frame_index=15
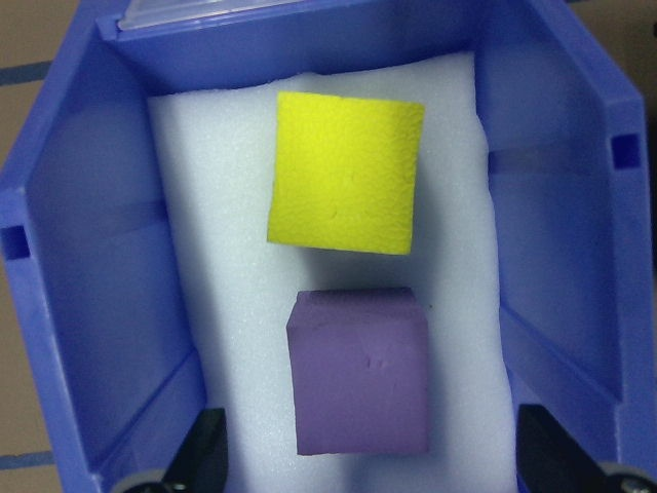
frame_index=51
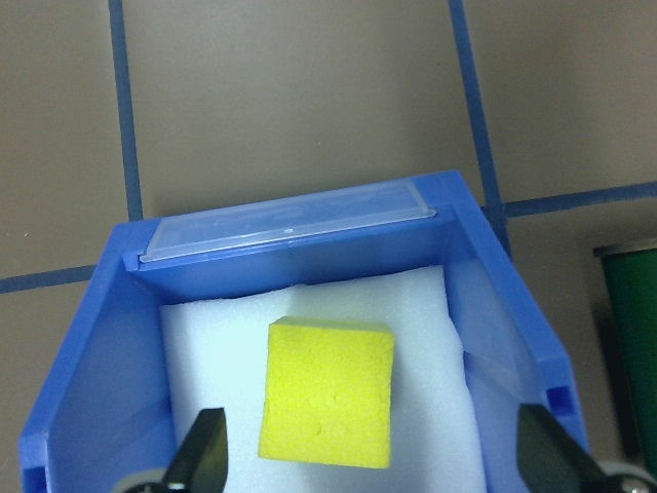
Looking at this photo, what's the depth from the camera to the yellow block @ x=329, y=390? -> 0.214 m.
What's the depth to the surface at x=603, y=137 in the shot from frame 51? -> 0.315 m.
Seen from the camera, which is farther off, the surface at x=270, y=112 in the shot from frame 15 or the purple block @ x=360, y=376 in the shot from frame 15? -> The surface at x=270, y=112 in the shot from frame 15.
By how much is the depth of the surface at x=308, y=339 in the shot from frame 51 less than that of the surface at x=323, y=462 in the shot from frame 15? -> 0.055 m.
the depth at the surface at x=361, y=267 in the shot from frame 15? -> 0.258 m.
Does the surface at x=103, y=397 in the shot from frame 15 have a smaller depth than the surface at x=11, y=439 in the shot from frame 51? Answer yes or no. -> Yes.
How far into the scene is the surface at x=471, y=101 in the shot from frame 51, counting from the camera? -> 0.322 m.
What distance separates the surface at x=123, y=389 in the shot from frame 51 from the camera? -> 0.231 m.
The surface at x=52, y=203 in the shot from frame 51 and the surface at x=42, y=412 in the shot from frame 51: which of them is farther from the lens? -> The surface at x=52, y=203 in the shot from frame 51.
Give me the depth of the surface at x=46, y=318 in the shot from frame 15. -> 0.153 m.
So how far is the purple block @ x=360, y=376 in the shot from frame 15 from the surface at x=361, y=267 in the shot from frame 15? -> 0.070 m.
